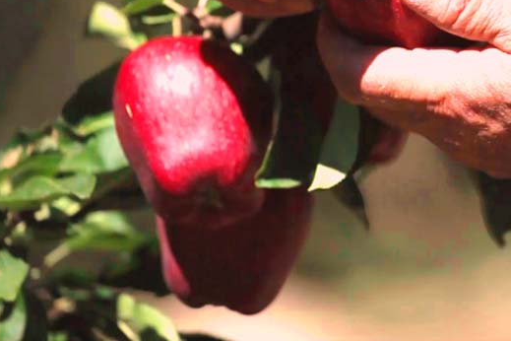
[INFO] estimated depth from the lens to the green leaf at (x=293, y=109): 73.9 centimeters
